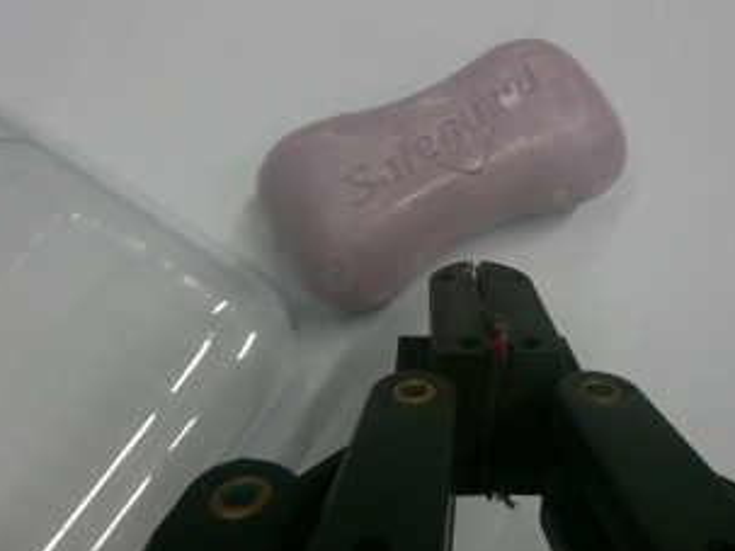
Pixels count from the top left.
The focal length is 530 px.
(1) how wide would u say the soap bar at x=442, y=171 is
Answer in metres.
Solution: 0.04 m
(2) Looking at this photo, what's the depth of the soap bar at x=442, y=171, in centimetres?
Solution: 12 cm
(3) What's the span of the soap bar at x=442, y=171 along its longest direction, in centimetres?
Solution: 9 cm
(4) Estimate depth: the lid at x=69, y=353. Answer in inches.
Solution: 5 in
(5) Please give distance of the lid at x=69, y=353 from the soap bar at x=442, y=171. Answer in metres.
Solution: 0.11 m
